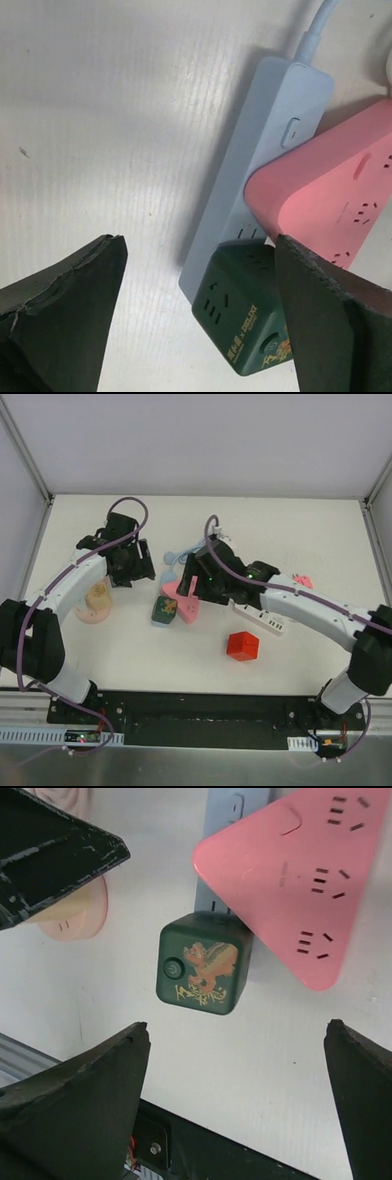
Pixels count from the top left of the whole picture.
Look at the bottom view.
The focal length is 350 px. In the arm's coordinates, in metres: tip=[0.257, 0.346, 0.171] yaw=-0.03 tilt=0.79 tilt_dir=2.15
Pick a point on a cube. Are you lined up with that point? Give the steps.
Cube: at (203, 963)
Where the gripper would land if lowered straight down: (321, 971)
Gap right in the picture ~ -0.059 m
Gap up in the picture ~ 0.010 m
Picture right, in the arm's axes = (cos(yaw), sin(yaw)) = (cos(-0.03), sin(-0.03)) = (1.000, -0.030)
Picture up, in the arm's axes = (-sin(yaw), cos(yaw)) = (0.030, 1.000)
Move = gap right * picture right + gap up * picture up = -0.059 * (1.000, -0.030) + 0.010 * (0.030, 1.000) = (-0.059, 0.012) m
New position = tip + move = (0.257, 0.346) + (-0.059, 0.012) = (0.198, 0.358) m
Length of the move = sqrt((-0.059)**2 + 0.012**2) = 0.060 m
Lined up (within 0.02 m)? 0.060 >= 0.02, so no
